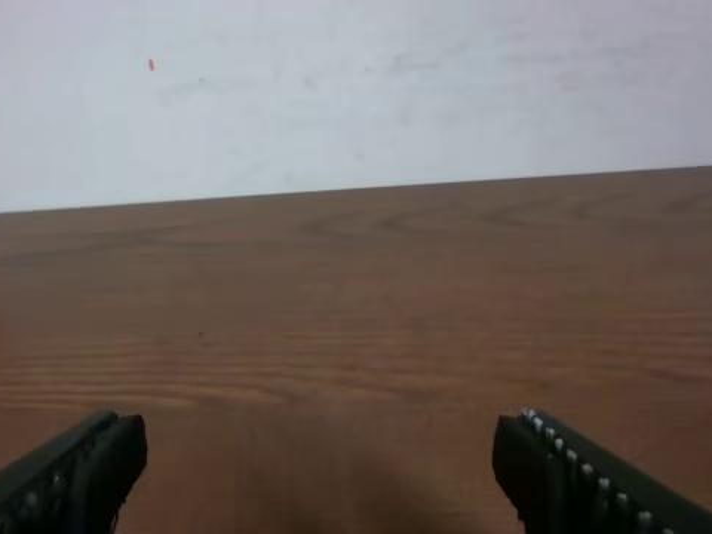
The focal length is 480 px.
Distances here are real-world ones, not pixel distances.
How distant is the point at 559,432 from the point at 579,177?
603 mm

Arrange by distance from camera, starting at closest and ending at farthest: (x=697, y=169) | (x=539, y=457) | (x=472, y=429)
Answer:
(x=539, y=457)
(x=472, y=429)
(x=697, y=169)

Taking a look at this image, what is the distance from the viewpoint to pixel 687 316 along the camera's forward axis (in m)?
0.381

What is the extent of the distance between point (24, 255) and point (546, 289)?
1.748 feet

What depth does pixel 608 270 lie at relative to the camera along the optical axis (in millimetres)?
437

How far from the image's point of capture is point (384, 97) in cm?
55.0

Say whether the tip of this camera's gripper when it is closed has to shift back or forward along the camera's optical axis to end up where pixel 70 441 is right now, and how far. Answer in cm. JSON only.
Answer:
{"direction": "back", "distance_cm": 2.3}

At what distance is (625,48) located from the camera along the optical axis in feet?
1.806

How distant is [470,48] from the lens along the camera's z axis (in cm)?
53.3

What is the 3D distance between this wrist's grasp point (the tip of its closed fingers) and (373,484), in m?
0.192

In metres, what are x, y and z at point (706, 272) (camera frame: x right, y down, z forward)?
(0.299, 0.004, 0.431)

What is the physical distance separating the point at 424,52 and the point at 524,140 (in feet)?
0.537

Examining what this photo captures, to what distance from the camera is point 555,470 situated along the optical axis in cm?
8.1

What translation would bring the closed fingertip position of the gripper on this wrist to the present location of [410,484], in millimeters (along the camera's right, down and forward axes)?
(37, 85, 171)

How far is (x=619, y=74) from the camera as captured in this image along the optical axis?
56.5 centimetres

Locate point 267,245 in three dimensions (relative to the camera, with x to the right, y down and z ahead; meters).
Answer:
(-0.093, -0.022, 0.500)

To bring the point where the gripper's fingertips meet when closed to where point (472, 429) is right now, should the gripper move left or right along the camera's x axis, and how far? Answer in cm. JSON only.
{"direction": "right", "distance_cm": 7.8}

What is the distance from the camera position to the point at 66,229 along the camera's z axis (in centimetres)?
55.1

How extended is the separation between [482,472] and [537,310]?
0.163 metres

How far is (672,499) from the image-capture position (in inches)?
2.52

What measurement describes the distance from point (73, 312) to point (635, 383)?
1.455 ft

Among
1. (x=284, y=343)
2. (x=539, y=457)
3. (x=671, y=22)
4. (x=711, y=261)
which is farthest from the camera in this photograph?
(x=671, y=22)

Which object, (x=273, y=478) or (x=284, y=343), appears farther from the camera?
(x=284, y=343)

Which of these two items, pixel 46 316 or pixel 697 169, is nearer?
pixel 46 316

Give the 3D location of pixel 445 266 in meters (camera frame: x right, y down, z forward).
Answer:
(0.082, -0.001, 0.454)

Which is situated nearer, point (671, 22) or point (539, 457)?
point (539, 457)

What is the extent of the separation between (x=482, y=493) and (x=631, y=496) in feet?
0.721
